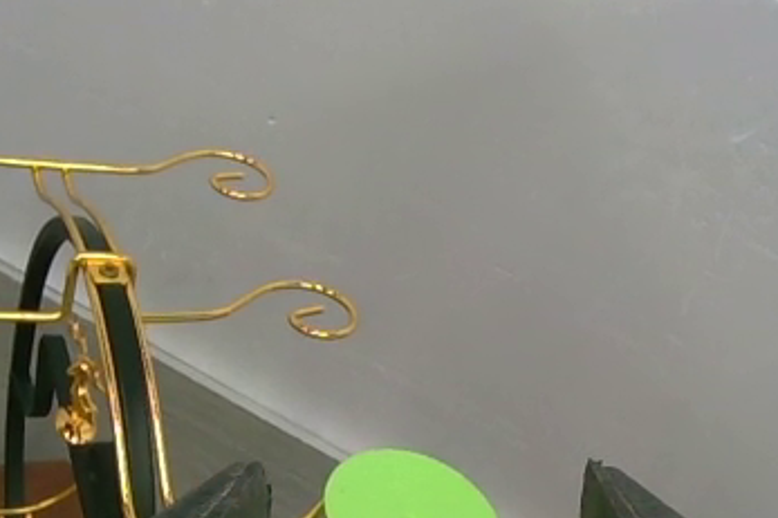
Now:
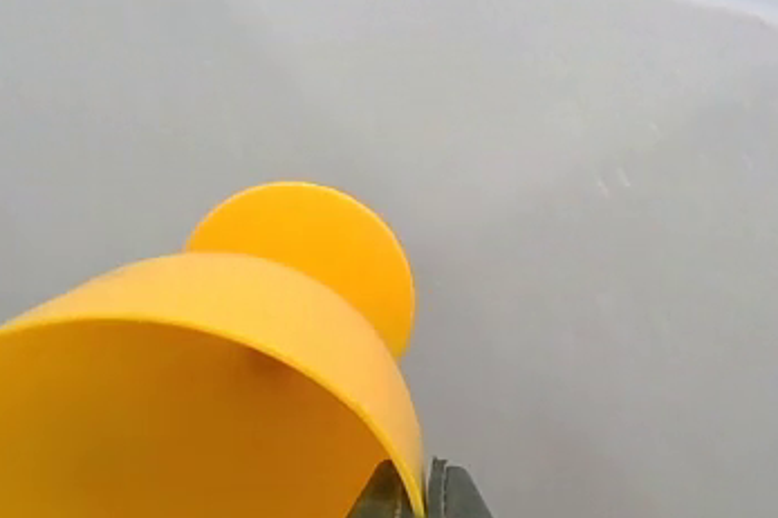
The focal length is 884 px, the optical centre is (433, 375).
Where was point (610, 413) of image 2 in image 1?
[702, 269]
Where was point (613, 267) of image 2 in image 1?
[760, 102]
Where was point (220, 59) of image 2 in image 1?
out of view
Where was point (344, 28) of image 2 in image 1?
out of view
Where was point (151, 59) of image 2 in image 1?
out of view
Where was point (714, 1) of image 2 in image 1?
out of view
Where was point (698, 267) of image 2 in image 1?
out of view
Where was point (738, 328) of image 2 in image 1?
out of view
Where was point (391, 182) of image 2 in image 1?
out of view
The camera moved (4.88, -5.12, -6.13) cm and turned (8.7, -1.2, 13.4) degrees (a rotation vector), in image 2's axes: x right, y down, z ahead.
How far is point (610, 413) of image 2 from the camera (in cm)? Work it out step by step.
Same point in image 1: (702, 269)
Lens distortion: small
Corrected for the turn = (702, 269) rotated by (-8.7, 1.2, -13.4) degrees = (703, 341)
Parallax in x = 703 - 610 = 93 px
Pixels from centre = 703 - 433 = 270 px
Depth = (focal length * move right - pixels from centre * move ahead) / parallax = (884 * 4.88 - 270 * (-6.13)) / 93 = (4313.92 - (-1655.1)) / 93 = 5969.02 / 93 = 64.2 cm
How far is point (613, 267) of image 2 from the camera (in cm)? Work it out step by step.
Same point in image 1: (760, 102)
Lens distortion: small
Corrected for the turn = (760, 102) rotated by (-8.7, 1.2, -13.4) degrees = (713, 174)
Parallax in x = 713 - 613 = 100 px
Pixels from centre = 713 - 433 = 280 px
Depth = (focal length * move right - pixels from centre * move ahead) / parallax = (884 * 4.88 - 280 * (-6.13)) / 100 = (4313.92 - (-1716.4)) / 100 = 6030.32 / 100 = 60.3 cm
